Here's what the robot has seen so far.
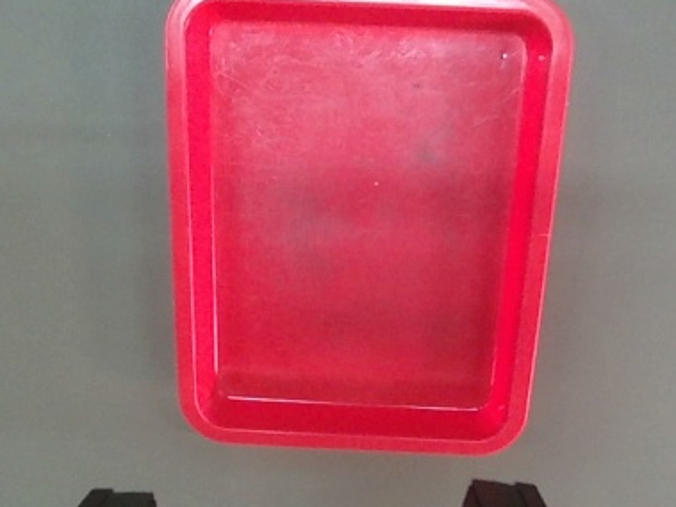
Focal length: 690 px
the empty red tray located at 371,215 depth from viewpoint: 50.7 centimetres
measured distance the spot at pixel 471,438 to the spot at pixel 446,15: 30.8 centimetres
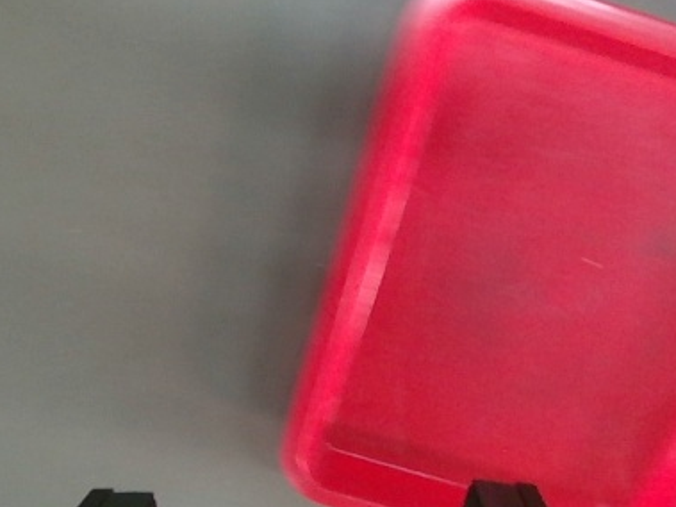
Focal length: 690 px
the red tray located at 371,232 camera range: 37.6 centimetres
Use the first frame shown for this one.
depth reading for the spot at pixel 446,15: 45.7 centimetres
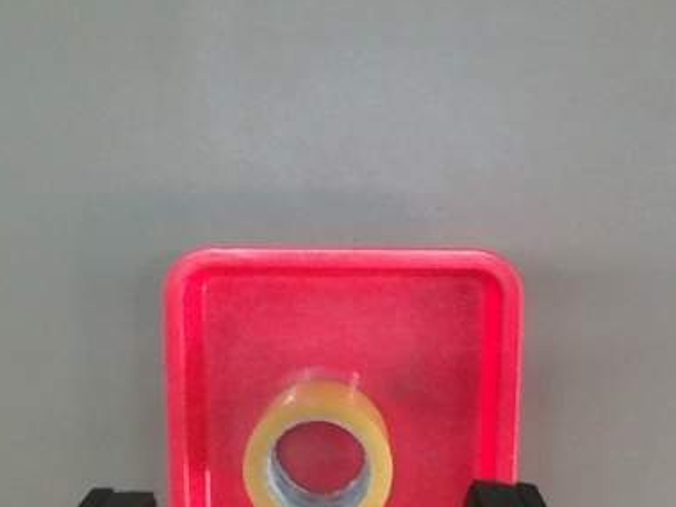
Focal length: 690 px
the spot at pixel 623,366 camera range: 53.4 centimetres
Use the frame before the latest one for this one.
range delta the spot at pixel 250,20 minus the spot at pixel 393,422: -7.6 centimetres
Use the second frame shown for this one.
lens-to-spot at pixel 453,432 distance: 44.6 centimetres
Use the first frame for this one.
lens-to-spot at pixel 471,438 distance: 52.5 centimetres
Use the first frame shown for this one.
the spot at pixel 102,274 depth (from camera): 53.3 centimetres
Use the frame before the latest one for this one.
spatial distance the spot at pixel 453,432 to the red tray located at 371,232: 15.8 centimetres
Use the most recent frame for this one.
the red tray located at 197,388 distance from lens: 53.6 centimetres
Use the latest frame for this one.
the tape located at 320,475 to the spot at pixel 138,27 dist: 37.5 centimetres
